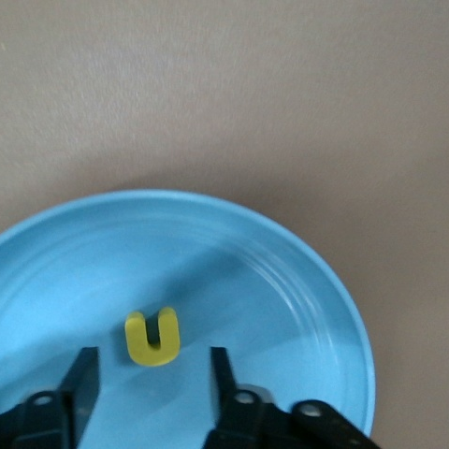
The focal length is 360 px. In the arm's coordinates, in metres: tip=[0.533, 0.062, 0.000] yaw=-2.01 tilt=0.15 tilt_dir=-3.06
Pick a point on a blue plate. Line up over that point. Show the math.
Blue plate: pixel (53, 287)
Going straight down, the gripper lands at: (153, 365)
Error right in the image ~ -0.042 m
Error up in the image ~ 0.038 m
Image right, in the arm's axes = (cos(yaw), sin(yaw)) = (cos(-2.01), sin(-2.01)) = (-0.425, -0.905)
Image up, in the arm's axes = (-sin(yaw), cos(yaw)) = (0.905, -0.425)
Move = error right * image right + error up * image up = -0.042 * (-0.425, -0.905) + 0.038 * (0.905, -0.425) = (0.052, 0.022) m
New position = tip + move = (0.533, 0.062) + (0.052, 0.022) = (0.585, 0.084) m
Length of the move = sqrt(0.052**2 + 0.022**2) = 0.056 m
Lined up already (within 0.02 m)? 0.056 >= 0.02, so no
